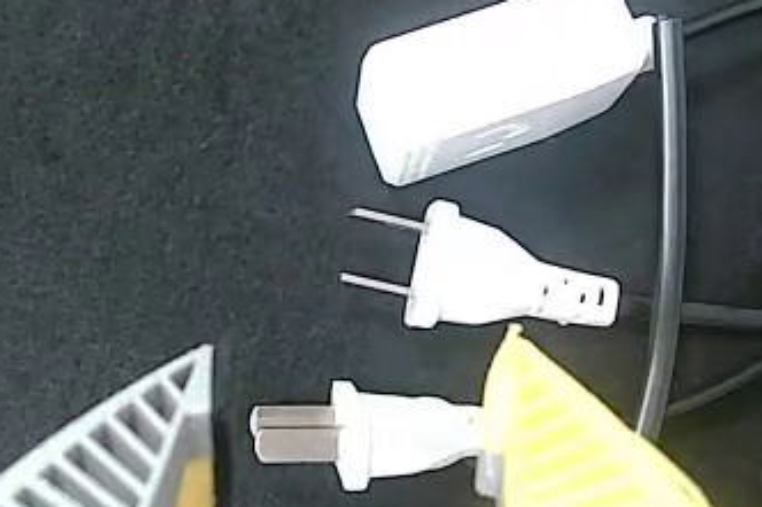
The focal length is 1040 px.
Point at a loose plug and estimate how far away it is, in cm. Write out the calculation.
Position in the image: (485, 276)
Endpoints: (479, 223), (479, 324)
Apparent span = 324 - 223 = 101 px
Physical span ≈ 1.9 cm
Distance = focal length × physical span / apparent span = 1040 × 1.9 / 101 = 19.6 cm
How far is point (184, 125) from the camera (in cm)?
21.1
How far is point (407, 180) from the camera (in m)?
0.20
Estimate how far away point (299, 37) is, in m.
0.21
